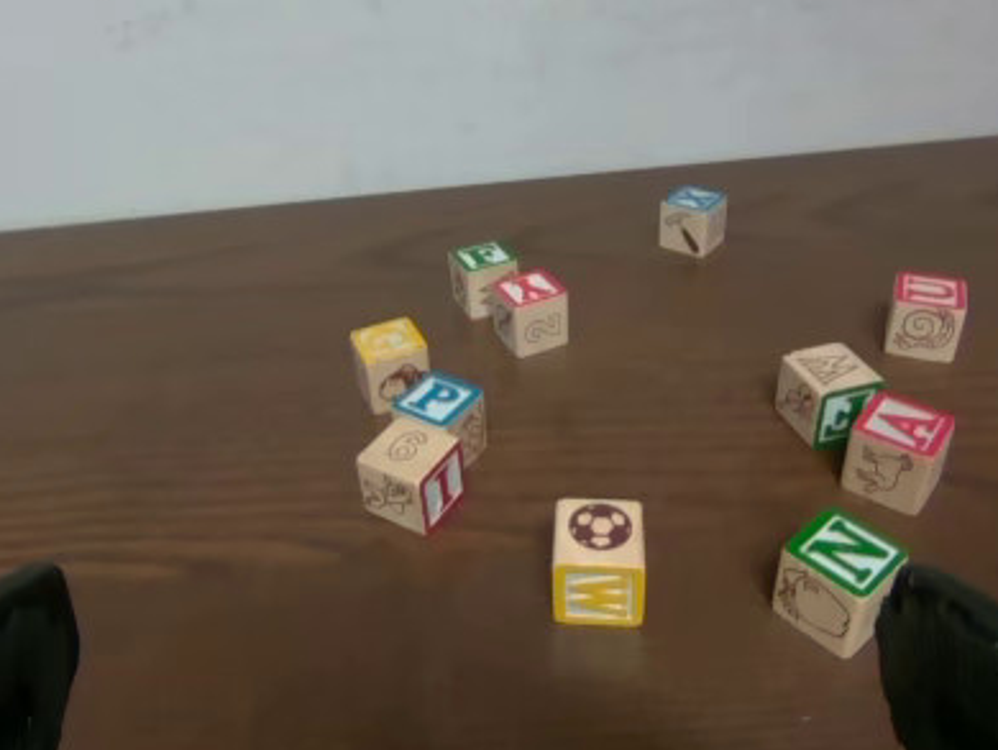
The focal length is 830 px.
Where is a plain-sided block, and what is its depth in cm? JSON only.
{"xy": [904, 431], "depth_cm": 30.9}
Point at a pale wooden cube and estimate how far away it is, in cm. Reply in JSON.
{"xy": [597, 523], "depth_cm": 28.2}
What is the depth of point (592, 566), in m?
0.268
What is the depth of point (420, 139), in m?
0.598
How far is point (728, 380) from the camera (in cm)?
39.5
